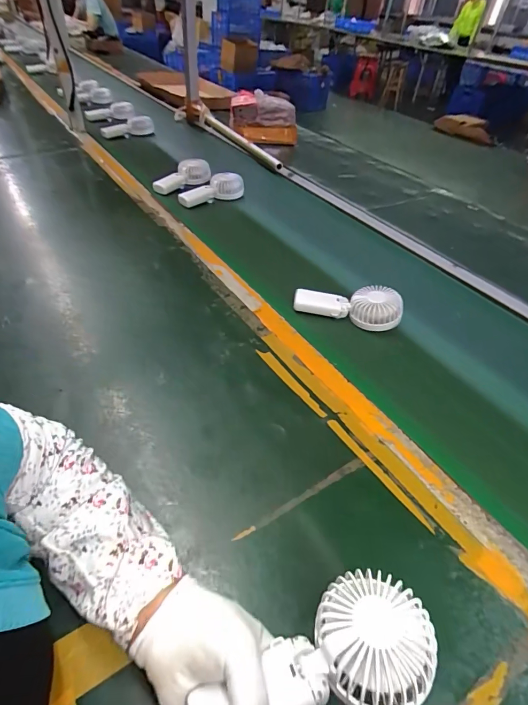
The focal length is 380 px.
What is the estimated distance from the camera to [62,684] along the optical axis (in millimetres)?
299

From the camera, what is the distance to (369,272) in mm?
835

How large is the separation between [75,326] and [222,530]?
0.39 metres

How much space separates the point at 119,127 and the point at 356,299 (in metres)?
1.04

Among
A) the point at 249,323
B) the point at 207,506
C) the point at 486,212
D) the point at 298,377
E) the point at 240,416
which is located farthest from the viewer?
the point at 486,212

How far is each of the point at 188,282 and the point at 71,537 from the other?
1.561 feet

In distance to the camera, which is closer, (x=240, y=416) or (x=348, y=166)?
(x=240, y=416)

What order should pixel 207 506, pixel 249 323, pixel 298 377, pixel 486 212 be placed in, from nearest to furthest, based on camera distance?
pixel 207 506 < pixel 298 377 < pixel 249 323 < pixel 486 212

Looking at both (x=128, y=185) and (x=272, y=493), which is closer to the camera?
(x=272, y=493)

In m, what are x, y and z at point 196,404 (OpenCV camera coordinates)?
(-0.090, 0.069, 0.507)

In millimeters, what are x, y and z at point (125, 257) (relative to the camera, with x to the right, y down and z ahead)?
(-269, -186, 741)

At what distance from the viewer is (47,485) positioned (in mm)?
335

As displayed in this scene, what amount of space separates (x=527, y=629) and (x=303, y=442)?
0.893ft

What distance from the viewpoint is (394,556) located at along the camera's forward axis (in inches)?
15.35

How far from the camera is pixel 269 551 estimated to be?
38.4 centimetres

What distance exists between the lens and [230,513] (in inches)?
16.08

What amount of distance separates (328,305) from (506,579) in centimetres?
44.0

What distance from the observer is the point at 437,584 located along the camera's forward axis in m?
0.37

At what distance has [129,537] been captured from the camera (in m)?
0.31

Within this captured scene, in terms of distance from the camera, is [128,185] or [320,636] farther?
[128,185]

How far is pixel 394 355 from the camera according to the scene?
23.38 inches

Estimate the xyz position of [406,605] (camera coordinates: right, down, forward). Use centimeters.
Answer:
(10.9, 19.4, 29.1)

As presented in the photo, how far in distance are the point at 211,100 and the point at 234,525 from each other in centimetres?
166.5
